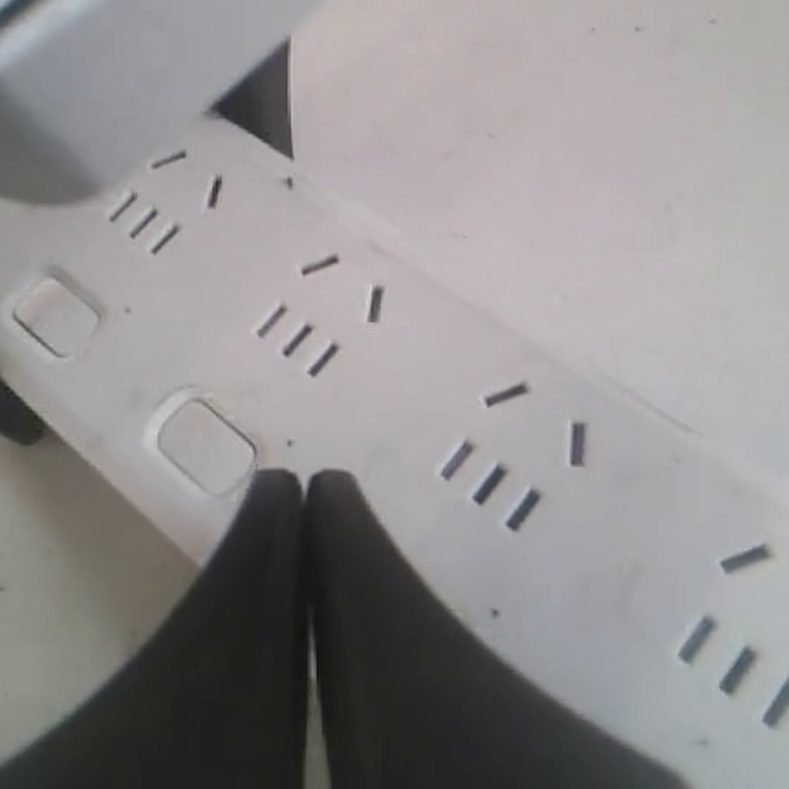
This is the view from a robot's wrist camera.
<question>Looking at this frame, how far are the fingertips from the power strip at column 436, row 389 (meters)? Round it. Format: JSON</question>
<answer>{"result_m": 0.03}</answer>
